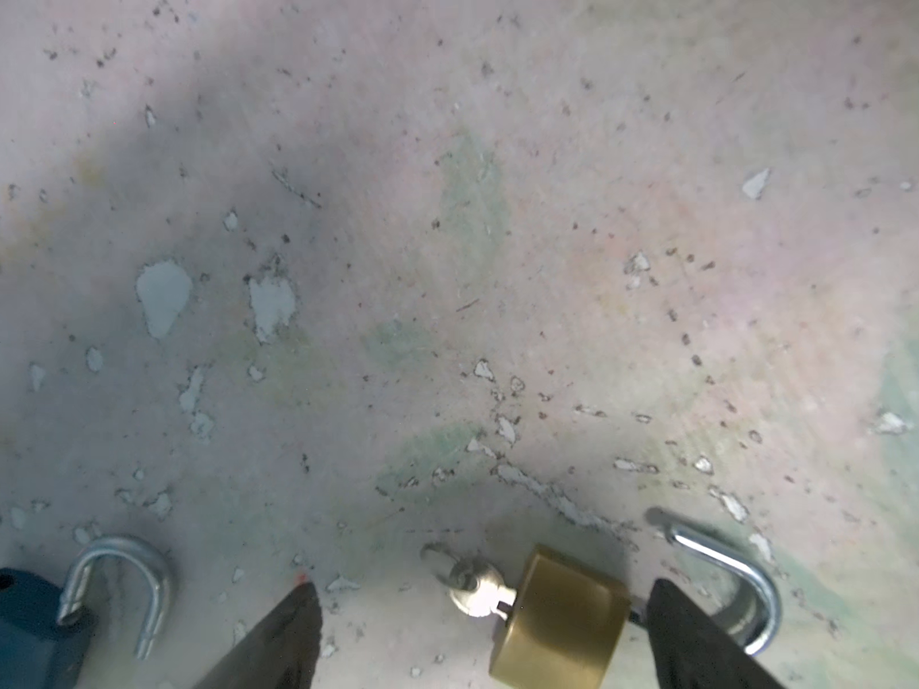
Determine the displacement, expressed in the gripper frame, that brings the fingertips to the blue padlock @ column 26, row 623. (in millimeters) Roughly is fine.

left: 142 mm, down: 31 mm and forward: 16 mm

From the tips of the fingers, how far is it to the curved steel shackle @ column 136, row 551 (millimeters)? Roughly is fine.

109 mm

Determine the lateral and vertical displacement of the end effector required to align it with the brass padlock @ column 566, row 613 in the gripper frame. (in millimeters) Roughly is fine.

right: 23 mm and down: 9 mm

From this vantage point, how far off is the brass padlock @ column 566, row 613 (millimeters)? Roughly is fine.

100 mm

